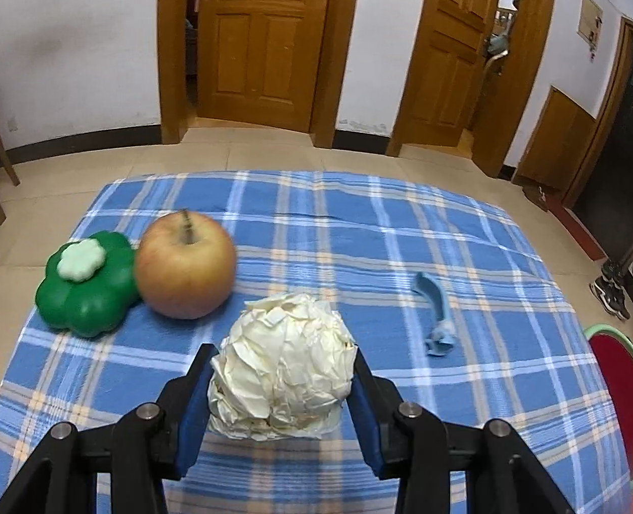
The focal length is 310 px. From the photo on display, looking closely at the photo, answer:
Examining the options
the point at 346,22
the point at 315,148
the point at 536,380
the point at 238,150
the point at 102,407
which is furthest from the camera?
the point at 315,148

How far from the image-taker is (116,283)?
0.176 meters

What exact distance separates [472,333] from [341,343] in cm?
18.1

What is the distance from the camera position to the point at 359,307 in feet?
0.746

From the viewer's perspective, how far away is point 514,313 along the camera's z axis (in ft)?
0.831

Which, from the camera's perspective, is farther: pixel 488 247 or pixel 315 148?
pixel 315 148

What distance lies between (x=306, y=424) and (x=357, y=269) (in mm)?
172

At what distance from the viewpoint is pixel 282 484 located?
5.09 inches

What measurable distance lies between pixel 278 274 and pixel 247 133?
5.747ft

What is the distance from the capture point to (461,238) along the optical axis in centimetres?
31.0

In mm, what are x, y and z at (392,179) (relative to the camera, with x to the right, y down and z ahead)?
(92, -93, 357)

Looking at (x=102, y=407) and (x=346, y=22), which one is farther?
(x=346, y=22)

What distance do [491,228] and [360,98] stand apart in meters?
1.473

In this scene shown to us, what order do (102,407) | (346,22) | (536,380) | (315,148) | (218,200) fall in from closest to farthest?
(102,407) → (536,380) → (218,200) → (346,22) → (315,148)

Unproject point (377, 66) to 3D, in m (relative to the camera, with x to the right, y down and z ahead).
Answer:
(0.357, -1.030, 1.429)

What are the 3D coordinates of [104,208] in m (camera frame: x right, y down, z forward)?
(-0.216, -0.053, 0.264)

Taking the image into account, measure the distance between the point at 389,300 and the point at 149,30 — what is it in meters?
1.680

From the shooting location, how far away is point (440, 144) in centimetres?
221.5

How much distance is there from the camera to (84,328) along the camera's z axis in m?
0.155

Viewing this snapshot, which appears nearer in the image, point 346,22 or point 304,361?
point 304,361

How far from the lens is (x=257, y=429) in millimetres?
87

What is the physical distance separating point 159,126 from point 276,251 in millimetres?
1649

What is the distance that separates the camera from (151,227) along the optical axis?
16.9 centimetres
